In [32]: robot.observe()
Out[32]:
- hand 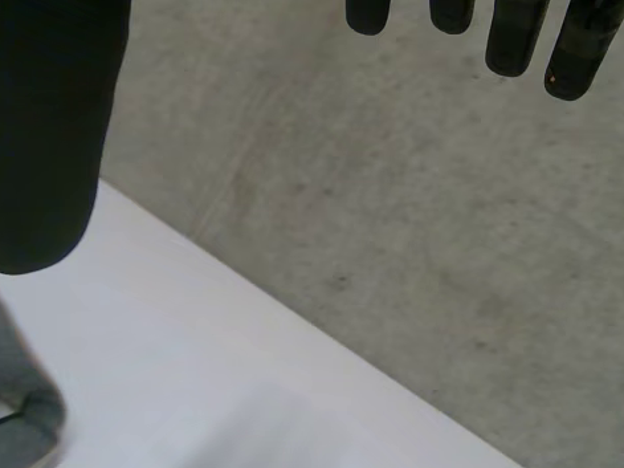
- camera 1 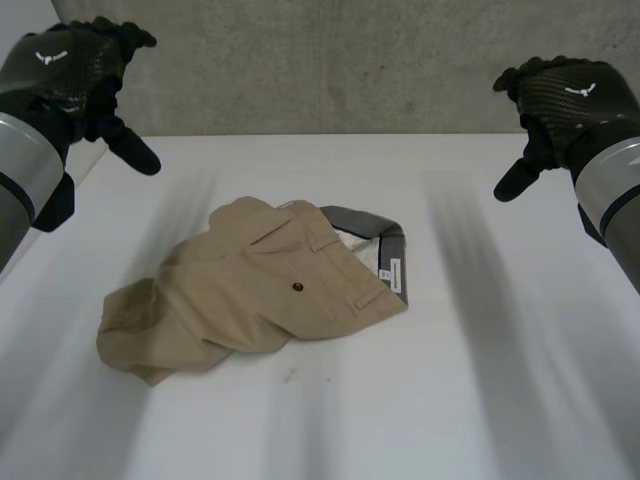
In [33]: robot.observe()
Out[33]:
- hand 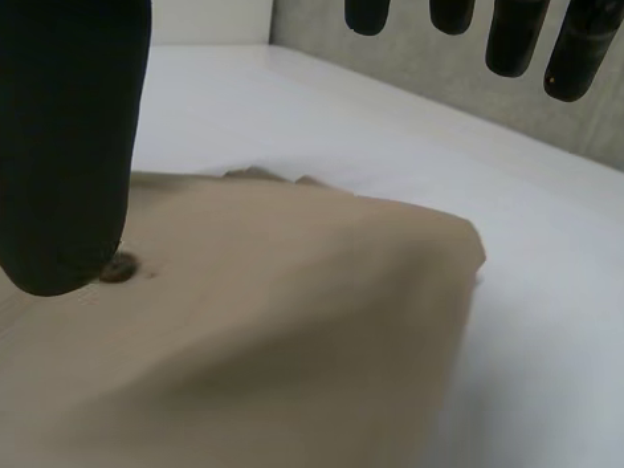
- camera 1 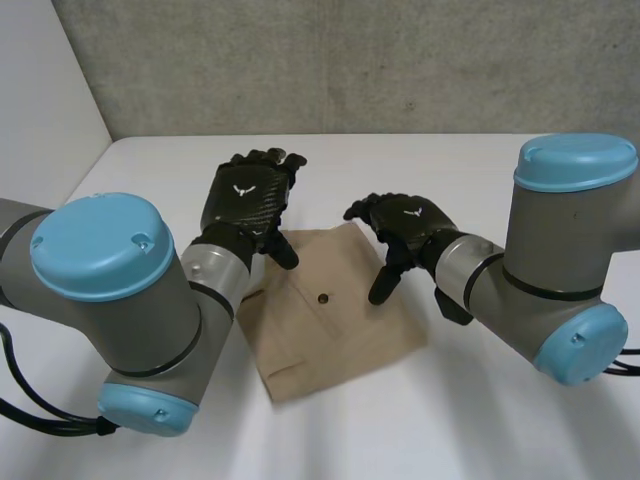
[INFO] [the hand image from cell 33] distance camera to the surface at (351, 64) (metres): 0.823
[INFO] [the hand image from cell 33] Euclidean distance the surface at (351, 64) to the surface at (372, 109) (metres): 0.215
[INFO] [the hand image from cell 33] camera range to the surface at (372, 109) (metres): 0.643
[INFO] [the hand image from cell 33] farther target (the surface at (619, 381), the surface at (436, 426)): surface at (619, 381)
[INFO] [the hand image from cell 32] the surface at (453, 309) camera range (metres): 0.675
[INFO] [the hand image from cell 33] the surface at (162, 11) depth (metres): 0.761
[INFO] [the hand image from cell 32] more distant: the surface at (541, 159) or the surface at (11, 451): surface at (541, 159)
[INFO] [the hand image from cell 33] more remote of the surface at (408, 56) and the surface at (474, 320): surface at (408, 56)
